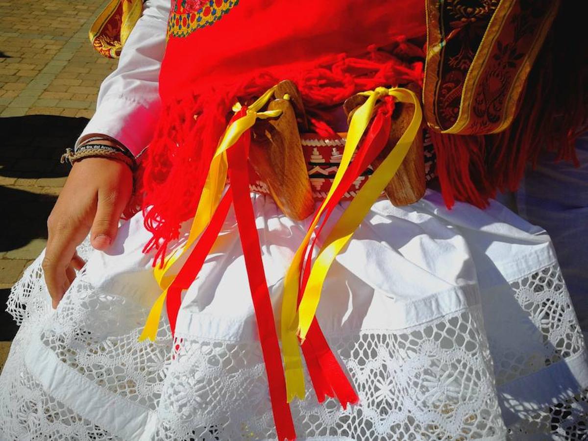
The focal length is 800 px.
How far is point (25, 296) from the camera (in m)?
0.908
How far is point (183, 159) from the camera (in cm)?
79.1
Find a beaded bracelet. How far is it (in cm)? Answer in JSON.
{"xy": [99, 153], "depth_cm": 86.7}
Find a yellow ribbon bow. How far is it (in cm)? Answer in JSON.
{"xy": [340, 231], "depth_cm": 73.2}
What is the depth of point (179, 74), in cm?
81.1
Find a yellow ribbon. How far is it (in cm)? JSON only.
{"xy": [297, 258], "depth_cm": 73.2}
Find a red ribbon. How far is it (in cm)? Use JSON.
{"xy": [314, 336], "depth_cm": 71.7}
